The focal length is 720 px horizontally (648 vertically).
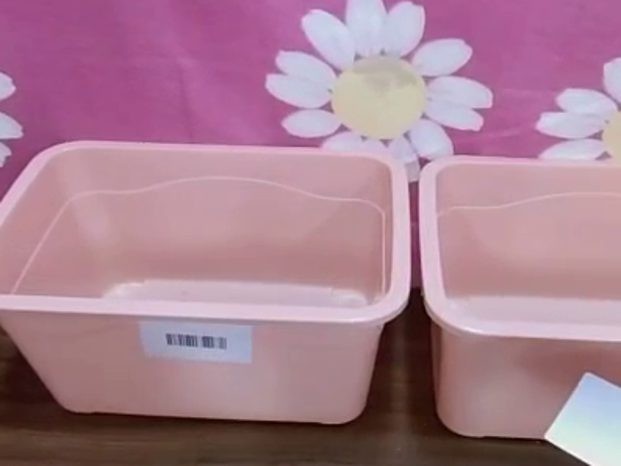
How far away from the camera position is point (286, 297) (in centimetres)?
74.3

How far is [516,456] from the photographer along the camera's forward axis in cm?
57.0

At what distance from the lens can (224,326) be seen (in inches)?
20.08

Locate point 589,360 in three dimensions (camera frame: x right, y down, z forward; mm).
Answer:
(192, 97, 482)

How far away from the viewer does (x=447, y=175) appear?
63.9 cm

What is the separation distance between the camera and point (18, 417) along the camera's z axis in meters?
0.620

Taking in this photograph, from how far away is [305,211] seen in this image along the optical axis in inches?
26.99

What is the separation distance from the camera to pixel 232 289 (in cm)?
74.1

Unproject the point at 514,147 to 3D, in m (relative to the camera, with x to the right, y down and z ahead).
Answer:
(0.176, -0.081, 0.619)

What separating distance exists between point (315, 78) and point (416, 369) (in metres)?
0.298

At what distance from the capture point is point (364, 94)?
600mm

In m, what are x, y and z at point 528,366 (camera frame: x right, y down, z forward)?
(0.154, 0.104, 0.496)

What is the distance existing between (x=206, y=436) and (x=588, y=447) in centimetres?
33.1

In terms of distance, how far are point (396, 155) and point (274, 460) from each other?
1.001 feet

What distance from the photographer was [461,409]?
0.557m
